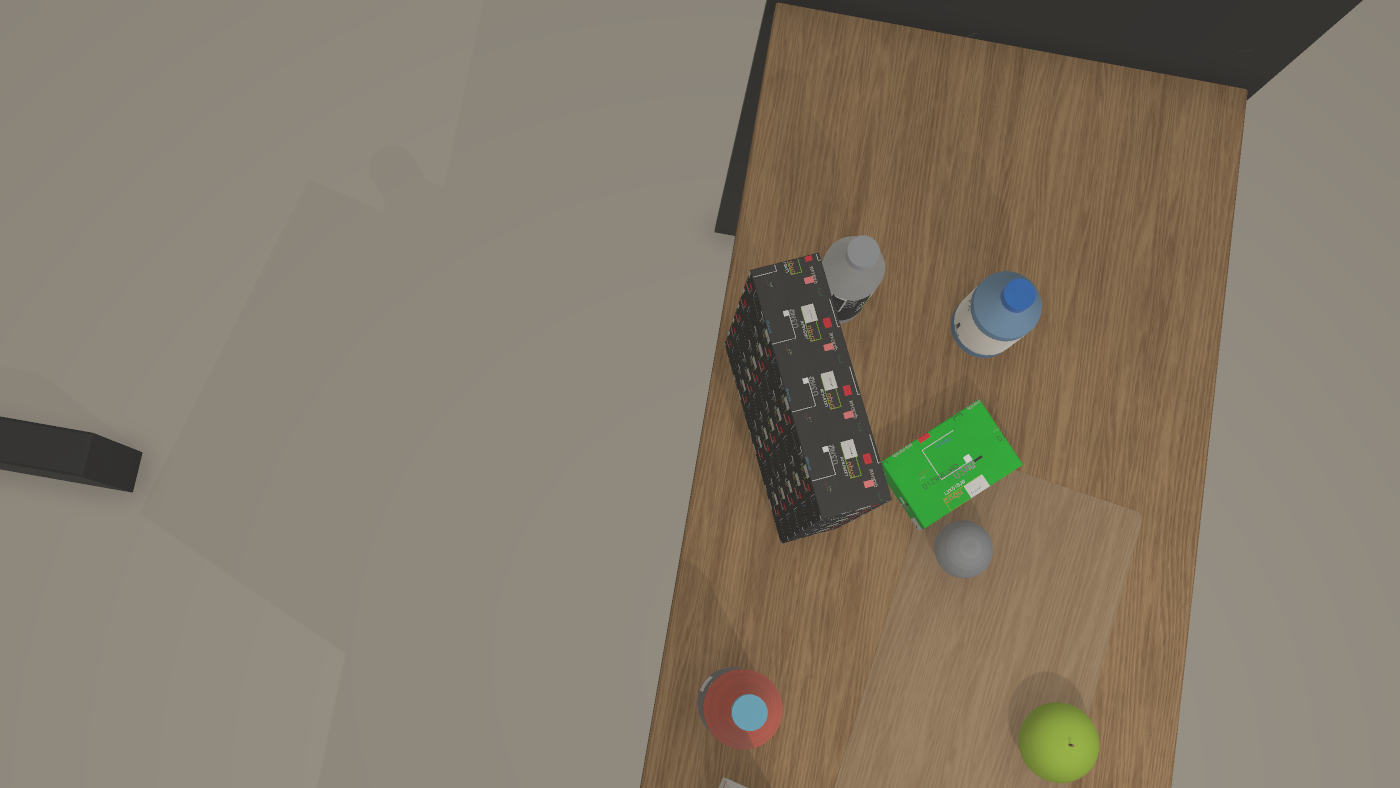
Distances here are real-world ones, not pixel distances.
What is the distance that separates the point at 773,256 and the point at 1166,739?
2.036ft

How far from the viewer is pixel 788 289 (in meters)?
1.175

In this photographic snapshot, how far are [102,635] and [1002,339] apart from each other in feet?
5.073

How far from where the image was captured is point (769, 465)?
1.371m

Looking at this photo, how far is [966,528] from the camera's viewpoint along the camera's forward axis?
140.0 cm

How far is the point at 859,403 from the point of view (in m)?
1.163

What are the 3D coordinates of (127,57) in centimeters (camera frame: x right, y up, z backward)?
(-95.2, 55.9, -240.1)

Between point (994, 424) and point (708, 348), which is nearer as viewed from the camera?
point (994, 424)

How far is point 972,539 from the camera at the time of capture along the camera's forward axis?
1392 millimetres

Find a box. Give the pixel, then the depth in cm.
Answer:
(803, 401), 116.0 cm

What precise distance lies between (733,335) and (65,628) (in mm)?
1394

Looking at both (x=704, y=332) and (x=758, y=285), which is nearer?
(x=758, y=285)

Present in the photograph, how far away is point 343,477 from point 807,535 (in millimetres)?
1119

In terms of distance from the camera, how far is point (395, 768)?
2232 mm

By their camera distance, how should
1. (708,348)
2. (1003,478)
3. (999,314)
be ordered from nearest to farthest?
(999,314)
(1003,478)
(708,348)

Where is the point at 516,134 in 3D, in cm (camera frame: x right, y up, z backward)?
(-30.7, 43.4, -241.5)

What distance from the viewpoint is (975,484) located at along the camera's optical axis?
1.425m

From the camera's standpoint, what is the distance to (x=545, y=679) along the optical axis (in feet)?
7.438
